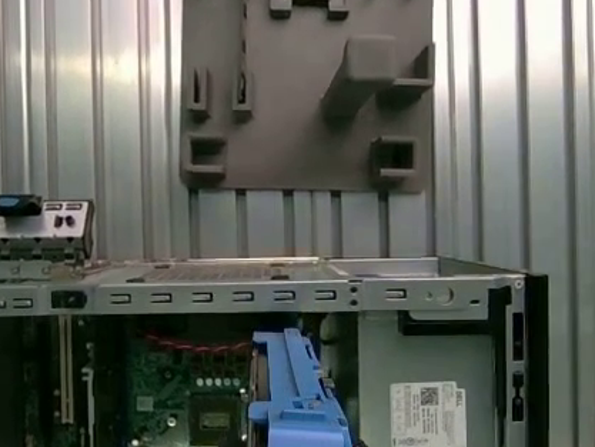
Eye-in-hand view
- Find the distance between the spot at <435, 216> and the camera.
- 481 mm.
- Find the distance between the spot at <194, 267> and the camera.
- 399 mm.
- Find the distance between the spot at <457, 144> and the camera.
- 482 mm.
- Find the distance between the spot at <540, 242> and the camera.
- 486 mm.
